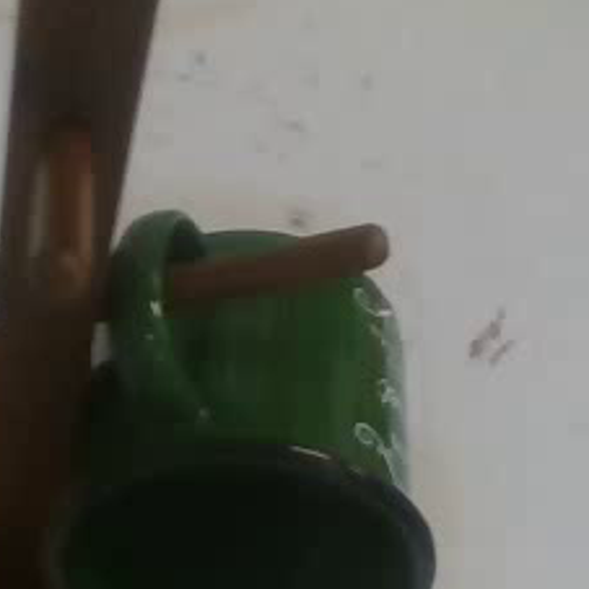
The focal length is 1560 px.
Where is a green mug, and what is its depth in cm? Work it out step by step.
Location: (240, 530)
Endpoints: (85, 417), (404, 486)
Size in the image = sqrt((404 - 85)**2 + (486 - 417)**2) = 326 px
Physical size ~ 7.4 cm
Depth = focal length * physical size / size in the image = 1560 * 7.4 / 326 = 35.4 cm
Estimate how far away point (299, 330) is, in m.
0.35
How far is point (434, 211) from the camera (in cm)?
54.9
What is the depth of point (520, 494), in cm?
49.5
